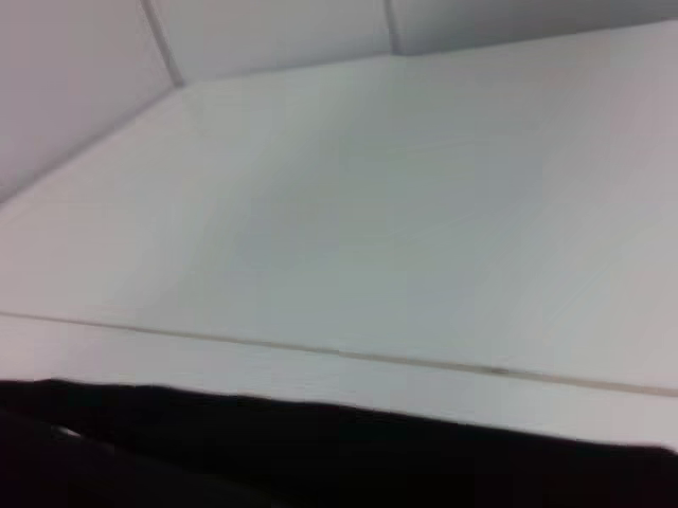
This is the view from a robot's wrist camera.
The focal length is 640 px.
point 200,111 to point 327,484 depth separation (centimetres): 63.2
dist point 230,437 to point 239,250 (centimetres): 22.2
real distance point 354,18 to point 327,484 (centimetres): 74.8
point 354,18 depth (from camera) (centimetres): 92.1
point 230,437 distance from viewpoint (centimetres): 37.6
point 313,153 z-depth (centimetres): 70.8
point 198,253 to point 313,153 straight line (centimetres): 19.3
